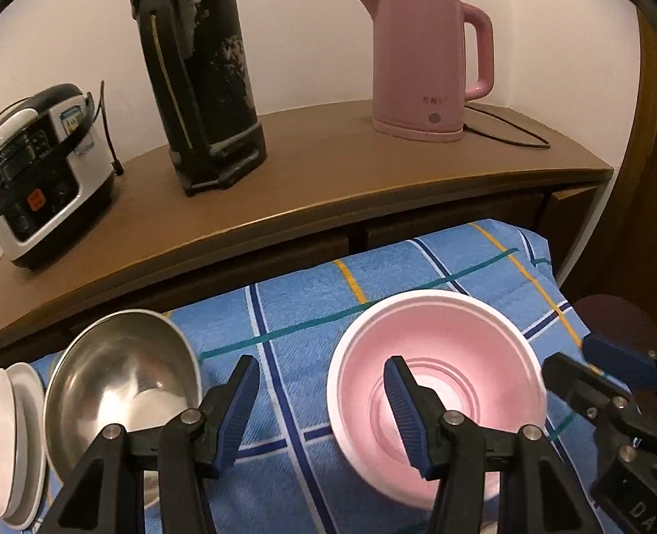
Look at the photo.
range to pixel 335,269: 0.237m.
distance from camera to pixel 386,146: 0.324m.
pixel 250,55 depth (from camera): 0.417m.
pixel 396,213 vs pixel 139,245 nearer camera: Pixel 139,245.
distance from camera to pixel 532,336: 0.176m.
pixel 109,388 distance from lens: 0.132m.
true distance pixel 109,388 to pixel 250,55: 0.567m.
